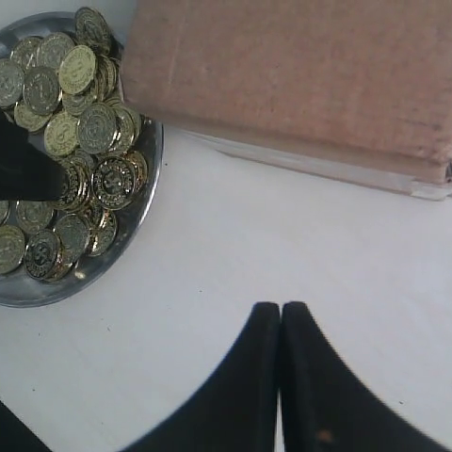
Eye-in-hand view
Find the depth of the gold coin at x=60, y=140. (Unit: millimetres) Answer in a sentence.
The depth of the gold coin at x=60, y=140 is 321mm.
If I'm looking through this camera, how far away is the plate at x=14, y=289? (Unit: millimetres) Answer in a sentence.
The distance between the camera and the plate comes out to 312mm.
Measured only along the gripper's pointing direction, how far away from the fingertips is the box at x=360, y=91? (Unit: millimetres) Answer in a sentence.
To be level with the box at x=360, y=91, the gripper must still advance 56mm.
Which direction and how far sideways to align the fingertips with the plate? (Unit: millimetres) Answer in a sentence.
The side offset from the fingertips to the plate works out to 173mm to the left.
quick check: the box at x=360, y=91 left or right of the tool tip
Answer in a sentence.
Aligning the TCP with the box at x=360, y=91 requires a shift to the right.
In the tool frame, what's the up-or-down component of the offset to the box at x=360, y=91 from the tool axis? (Unit: millimetres) Answer in a sentence.
The TCP, moving up or down in the tool frame to center on the box at x=360, y=91, needs to go 54mm up.
The gold coin at x=60, y=140 sits on which side of the fingers, left or right? Answer in a sentence.
To line up with the gold coin at x=60, y=140, the gripper must shift left.
